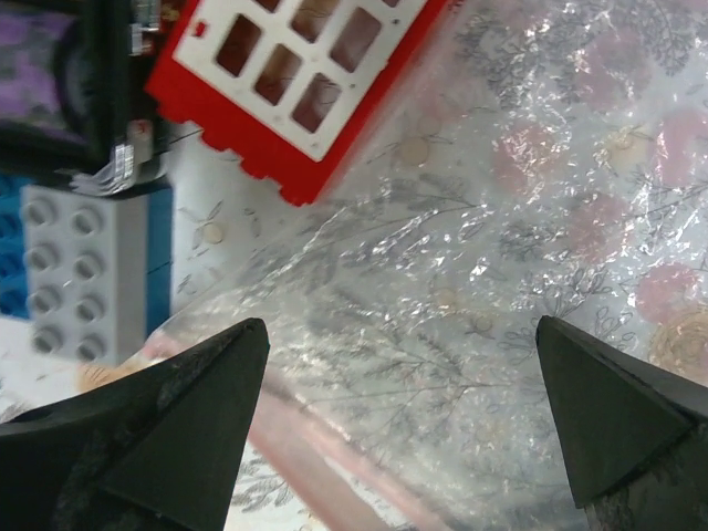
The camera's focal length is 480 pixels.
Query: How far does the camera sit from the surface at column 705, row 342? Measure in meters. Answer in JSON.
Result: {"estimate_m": 0.183}
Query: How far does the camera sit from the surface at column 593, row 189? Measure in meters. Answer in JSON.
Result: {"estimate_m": 0.174}
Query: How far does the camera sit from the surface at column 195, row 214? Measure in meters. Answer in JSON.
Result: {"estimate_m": 0.204}
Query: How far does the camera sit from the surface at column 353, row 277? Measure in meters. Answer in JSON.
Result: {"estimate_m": 0.201}
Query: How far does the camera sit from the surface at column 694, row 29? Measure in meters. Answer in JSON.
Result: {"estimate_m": 0.153}
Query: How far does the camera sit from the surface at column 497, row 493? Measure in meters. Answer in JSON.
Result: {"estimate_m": 0.221}
